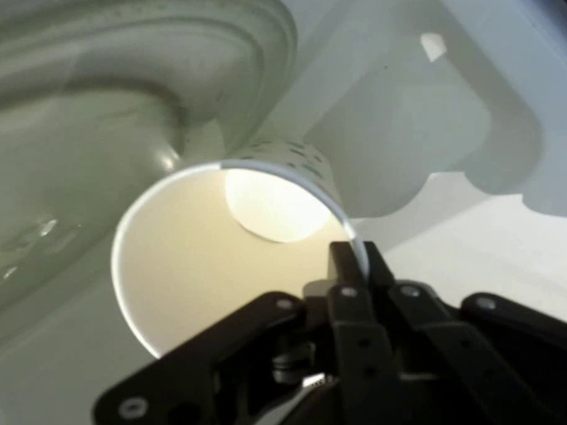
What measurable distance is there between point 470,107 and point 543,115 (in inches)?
1.17

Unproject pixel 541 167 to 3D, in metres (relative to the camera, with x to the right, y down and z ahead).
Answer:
(0.108, -0.019, 0.195)

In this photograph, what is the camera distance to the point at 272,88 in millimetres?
234

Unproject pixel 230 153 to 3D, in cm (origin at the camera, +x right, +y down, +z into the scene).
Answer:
(-3.5, -3.9, 30.1)

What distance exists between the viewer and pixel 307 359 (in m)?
0.12

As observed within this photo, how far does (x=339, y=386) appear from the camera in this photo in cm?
8.3

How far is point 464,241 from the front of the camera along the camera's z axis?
0.767ft

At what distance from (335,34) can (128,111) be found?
0.12m

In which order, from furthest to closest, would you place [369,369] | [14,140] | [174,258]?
[174,258], [14,140], [369,369]

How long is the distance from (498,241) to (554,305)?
3.9 centimetres

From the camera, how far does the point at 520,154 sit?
19.9 cm

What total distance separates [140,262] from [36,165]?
0.06 m

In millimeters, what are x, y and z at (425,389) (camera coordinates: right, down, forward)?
(28, 35, 91)

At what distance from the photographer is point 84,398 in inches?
12.67

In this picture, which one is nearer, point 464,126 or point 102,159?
point 102,159

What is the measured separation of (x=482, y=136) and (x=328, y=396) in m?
0.16

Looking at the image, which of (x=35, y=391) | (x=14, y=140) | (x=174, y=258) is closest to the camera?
(x=14, y=140)

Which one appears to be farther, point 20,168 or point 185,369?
point 20,168

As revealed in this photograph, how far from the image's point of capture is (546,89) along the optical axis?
7.09 inches

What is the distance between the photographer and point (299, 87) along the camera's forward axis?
0.25 meters

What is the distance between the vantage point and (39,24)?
89mm

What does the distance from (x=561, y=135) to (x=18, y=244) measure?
0.717 feet

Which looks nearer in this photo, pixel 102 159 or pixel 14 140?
pixel 14 140
